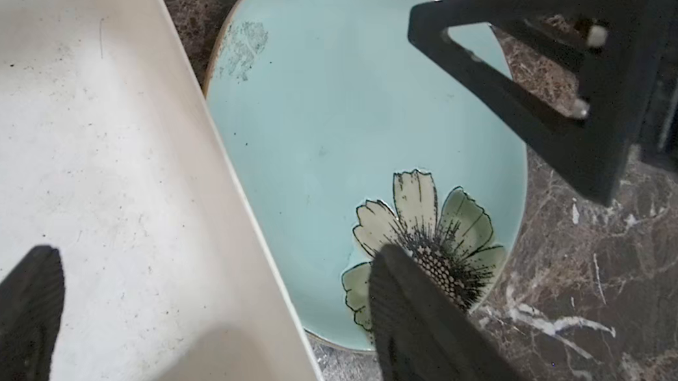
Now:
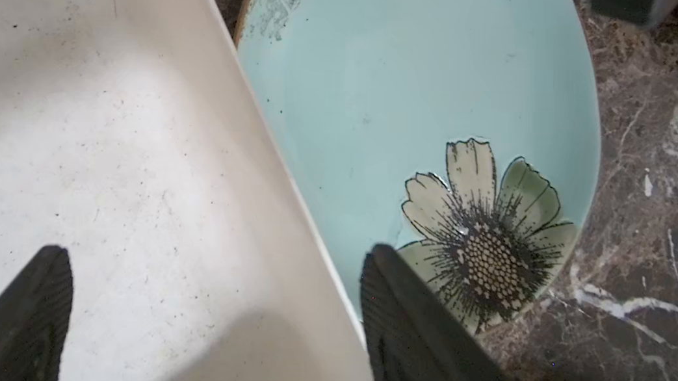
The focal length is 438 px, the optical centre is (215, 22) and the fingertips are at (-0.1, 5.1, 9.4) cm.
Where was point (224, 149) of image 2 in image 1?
[195, 178]
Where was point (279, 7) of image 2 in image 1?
[245, 51]
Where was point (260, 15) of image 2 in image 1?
[229, 58]
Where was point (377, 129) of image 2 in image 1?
[331, 161]
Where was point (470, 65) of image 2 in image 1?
[414, 105]
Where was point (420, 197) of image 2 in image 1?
[370, 222]
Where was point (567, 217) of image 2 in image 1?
[498, 241]
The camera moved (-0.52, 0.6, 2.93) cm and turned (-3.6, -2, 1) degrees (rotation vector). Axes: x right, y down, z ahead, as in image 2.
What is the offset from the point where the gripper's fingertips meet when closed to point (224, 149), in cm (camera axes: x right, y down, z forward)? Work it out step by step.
In image 1: (195, 178)
Lens distortion: small
Corrected for the turn = (195, 178) rotated by (3.6, 2, -1) degrees = (213, 148)
Shift in x = 213 - 224 = -11 px
Pixels from centre = 213 - 215 = -2 px
Depth = (focal length × move right - pixels from centre × move ahead) / shift = (438 × (-0.52) - (-2) × 2.93) / (-11) = (-227.76 - (-5.86)) / (-11) = -221.9 / (-11) = 20.2 cm
Right of the camera ≈ 0.4 cm
Down from the camera ≈ 5.5 cm
From the fingertips = (right, down, depth) - fingertips = (0.4, 5.5, 20.2) - (-0.1, 5.1, 9.4) = (0.5, 0.4, 10.8) cm
Would the fingertips close on that exact spot? no
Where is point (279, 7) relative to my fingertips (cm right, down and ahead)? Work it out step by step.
In image 1: (245, 51)
Lens distortion: small
Corrected for the turn = (245, 51) rotated by (3.6, 2, -1) degrees = (261, 23)
Shift in x = 261 - 279 = -18 px
Pixels from centre = 261 - 215 = 46 px
Depth = (focal length × move right - pixels from centre × move ahead) / shift = (438 × (-0.52) - 46 × 2.93) / (-18) = (-227.76 - 134.78) / (-18) = -362.54 / (-18) = 20.1 cm
Right of the camera = (x - centre x) × depth / focal length = (279 - 215) × 20.1 / 438 = 2.9 cm
Down from the camera = (y - centre y) × depth / focal length = (7 - 22) × 20.1 / 438 = -0.7 cm
From the fingertips = (right, down, depth) - fingertips = (2.9, -0.7, 20.1) - (-0.1, 5.1, 9.4) = (3.0, -5.8, 10.7) cm
Would the fingertips close on that exact spot? no
